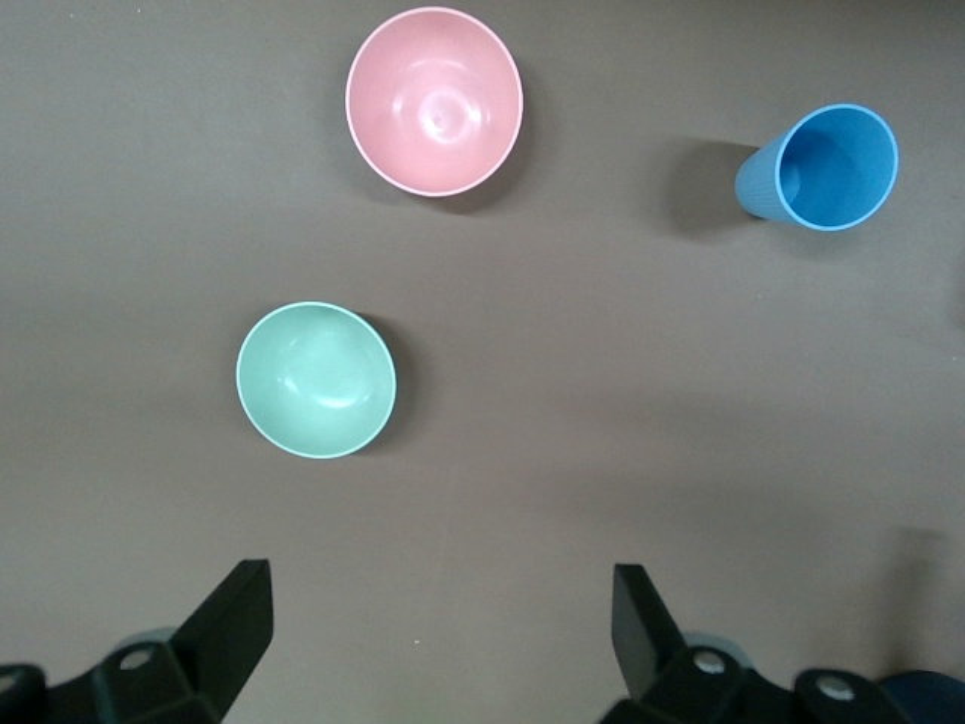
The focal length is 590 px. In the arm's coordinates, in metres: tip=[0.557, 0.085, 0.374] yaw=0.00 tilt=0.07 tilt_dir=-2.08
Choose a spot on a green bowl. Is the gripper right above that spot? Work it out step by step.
Green bowl: at (317, 370)
Spot straight below the gripper: (484, 357)
Offset right in the image ≈ -0.153 m
Offset up in the image ≈ -0.010 m
Image right, in the arm's axes = (cos(yaw), sin(yaw)) = (cos(0.00), sin(0.00)) = (1.000, 0.000)
Image up, in the arm's axes = (-sin(yaw), cos(yaw)) = (0.000, 1.000)
Move = offset right × image right + offset up × image up = -0.153 × (1.000, 0.000) + (-0.010) × (0.000, 1.000) = (-0.153, -0.010) m
Target = tip + move = (0.557, 0.085) + (-0.153, -0.010) = (0.404, 0.075) m
Distance to move = √((-0.153)² + (-0.010)²) = 0.153 m
Lined up (within 0.02 m)? 0.153 ≥ 0.02, so no
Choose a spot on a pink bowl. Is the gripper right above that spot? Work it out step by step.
Pink bowl: at (433, 94)
Spot straight below the gripper: (484, 357)
Offset right in the image ≈ -0.040 m
Offset up in the image ≈ 0.222 m
Image right, in the arm's axes = (cos(yaw), sin(yaw)) = (cos(0.00), sin(0.00)) = (1.000, 0.000)
Image up, in the arm's axes = (-sin(yaw), cos(yaw)) = (0.000, 1.000)
Move = offset right × image right + offset up × image up = -0.040 × (1.000, 0.000) + 0.222 × (0.000, 1.000) = (-0.040, 0.222) m
Target = tip + move = (0.557, 0.085) + (-0.040, 0.222) = (0.517, 0.307) m
Distance to move = √((-0.040)² + 0.222²) = 0.226 m
Lined up (within 0.02 m)? 0.226 ≥ 0.02, so no
